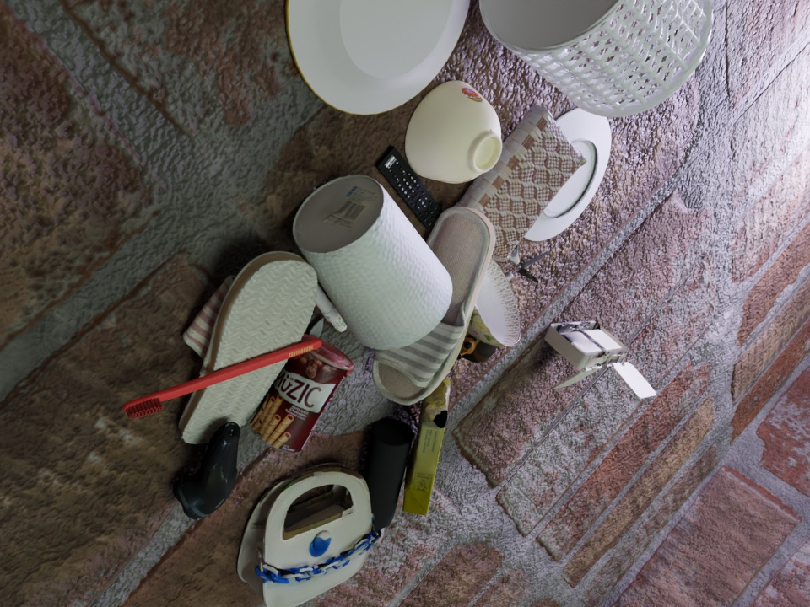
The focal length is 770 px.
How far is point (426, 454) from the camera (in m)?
1.123
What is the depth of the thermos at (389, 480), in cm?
116.4
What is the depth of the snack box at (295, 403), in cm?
89.0
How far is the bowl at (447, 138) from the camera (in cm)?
88.3
